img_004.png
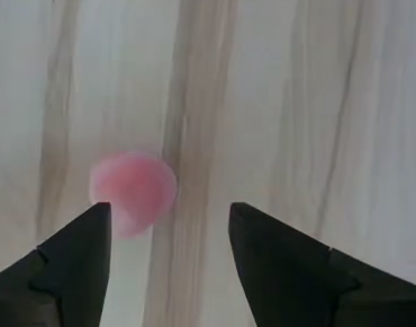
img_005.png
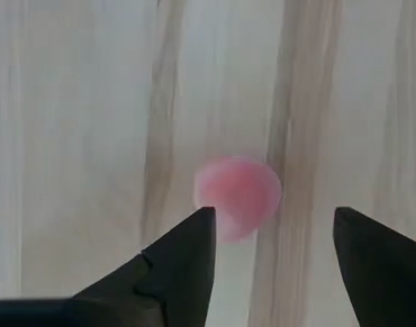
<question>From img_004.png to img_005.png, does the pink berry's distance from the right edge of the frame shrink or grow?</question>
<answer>Shrink.</answer>
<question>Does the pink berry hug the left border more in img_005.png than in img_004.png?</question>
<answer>No.</answer>
